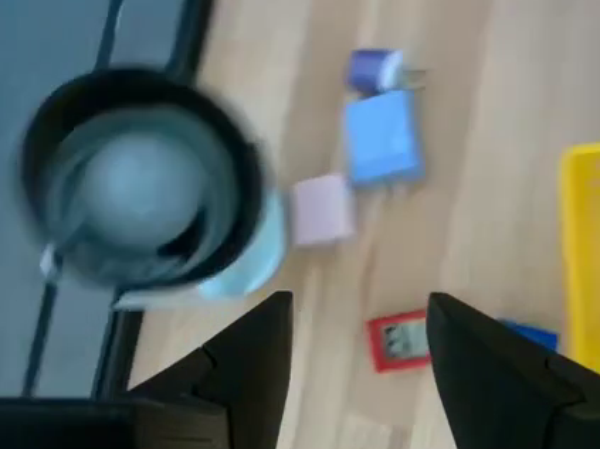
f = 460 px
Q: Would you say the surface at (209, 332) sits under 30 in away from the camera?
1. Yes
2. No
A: 1
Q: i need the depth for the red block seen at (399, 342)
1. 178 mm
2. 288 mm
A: 2
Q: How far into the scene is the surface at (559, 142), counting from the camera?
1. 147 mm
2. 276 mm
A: 2
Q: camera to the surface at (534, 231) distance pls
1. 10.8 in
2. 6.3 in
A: 1
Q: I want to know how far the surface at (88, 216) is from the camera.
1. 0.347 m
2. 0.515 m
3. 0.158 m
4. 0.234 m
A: 4
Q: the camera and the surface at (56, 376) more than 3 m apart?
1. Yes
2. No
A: 2
